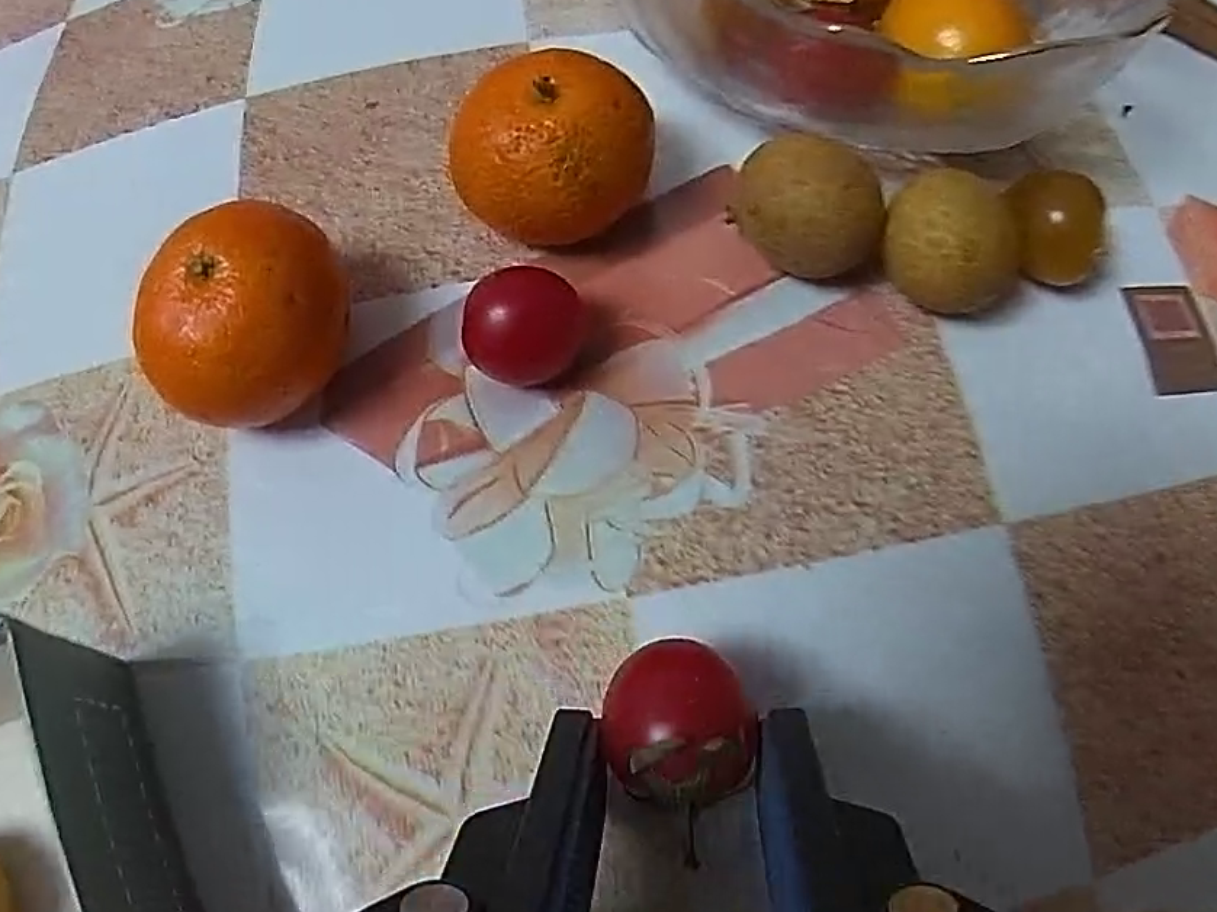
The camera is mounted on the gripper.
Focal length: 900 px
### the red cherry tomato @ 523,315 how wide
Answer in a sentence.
It measures about 20 mm.

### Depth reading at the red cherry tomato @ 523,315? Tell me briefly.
Somewhere near 141 mm.

